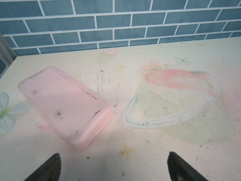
Question: How far in front of the end effector tip, along its axis, is the pink lidded box located at column 65, row 105? Tell me briefly.
Answer: 10.7 cm forward.

Question: left or right to line up w/ the pink lidded box located at column 65, row 105? Tell me briefly.
Answer: Left, that's it.

